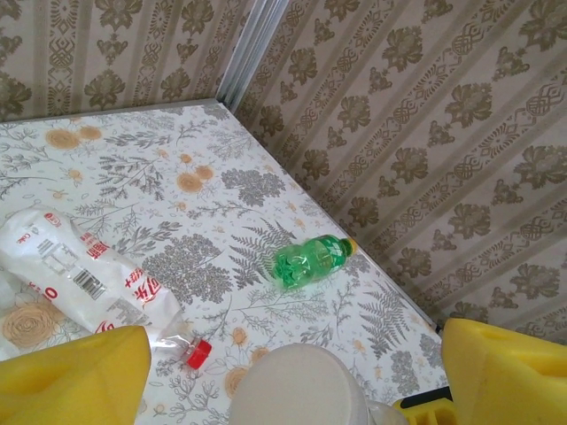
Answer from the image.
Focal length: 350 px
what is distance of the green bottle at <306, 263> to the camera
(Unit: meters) 0.481 m
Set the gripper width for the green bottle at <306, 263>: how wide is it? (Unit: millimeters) 57 mm
